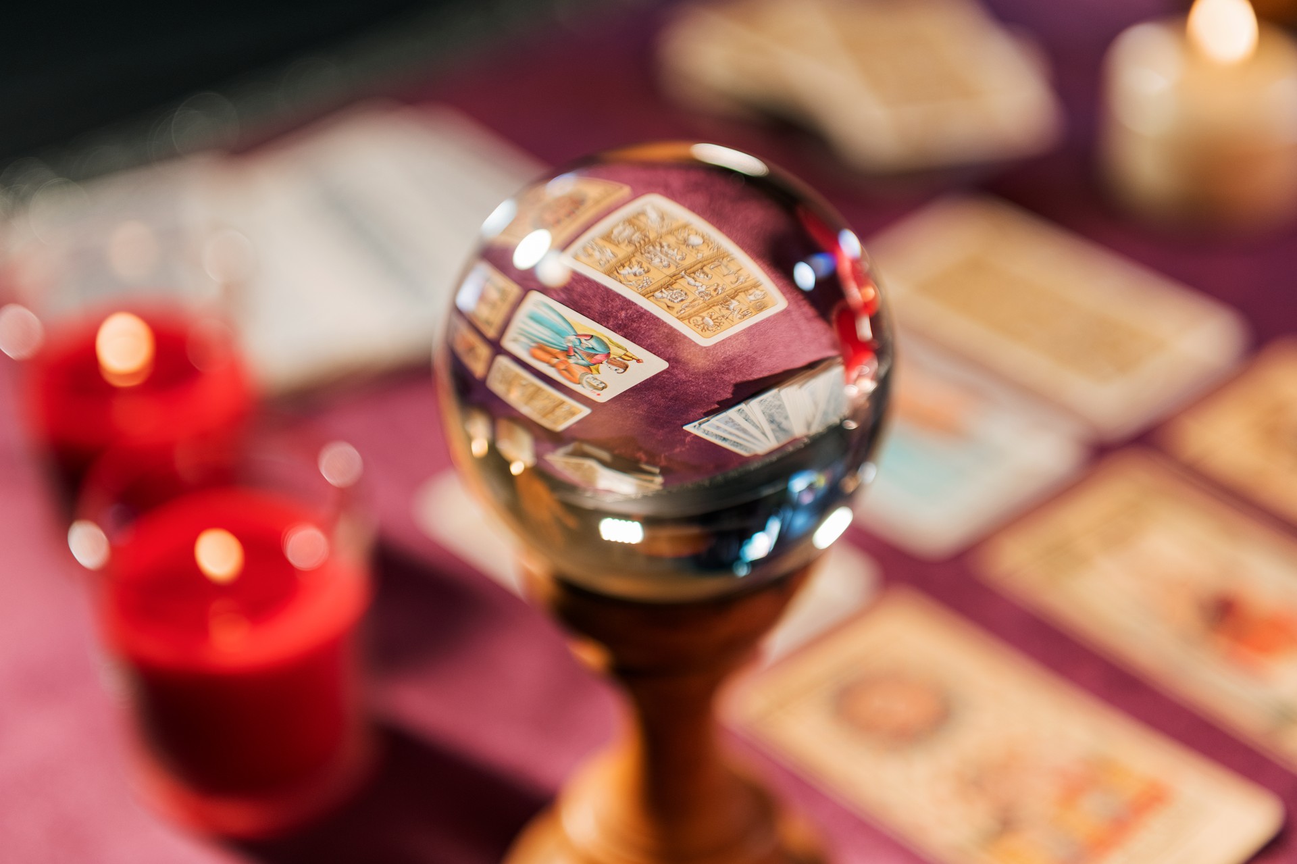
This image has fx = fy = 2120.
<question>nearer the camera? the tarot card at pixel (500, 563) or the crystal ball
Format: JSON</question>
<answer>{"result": "crystal ball"}</answer>
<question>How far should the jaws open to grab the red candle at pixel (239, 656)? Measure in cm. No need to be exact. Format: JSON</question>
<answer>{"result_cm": 5}</answer>
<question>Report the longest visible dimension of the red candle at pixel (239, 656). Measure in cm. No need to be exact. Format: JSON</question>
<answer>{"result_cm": 7}</answer>
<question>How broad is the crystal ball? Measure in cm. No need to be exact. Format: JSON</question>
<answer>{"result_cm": 7}</answer>
